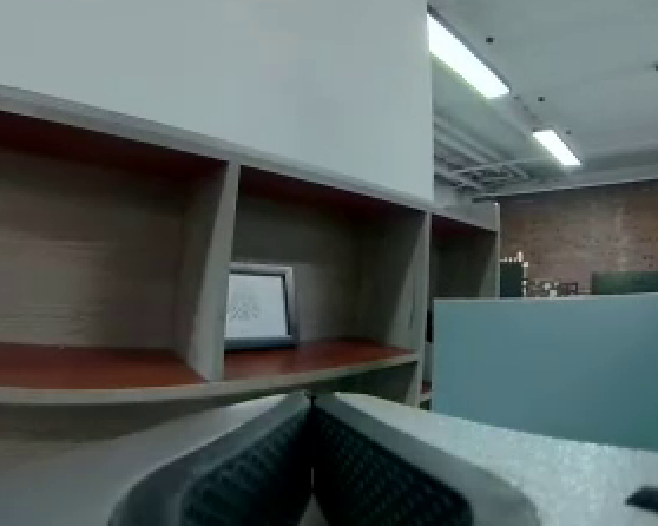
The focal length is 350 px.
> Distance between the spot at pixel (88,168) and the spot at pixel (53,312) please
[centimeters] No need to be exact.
16 cm
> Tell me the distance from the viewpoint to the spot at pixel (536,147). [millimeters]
3874 mm
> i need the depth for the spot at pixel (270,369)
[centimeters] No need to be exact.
37 cm
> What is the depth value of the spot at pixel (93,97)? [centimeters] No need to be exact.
33 cm
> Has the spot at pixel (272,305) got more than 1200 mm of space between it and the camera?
No
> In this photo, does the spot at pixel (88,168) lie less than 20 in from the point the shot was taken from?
Yes
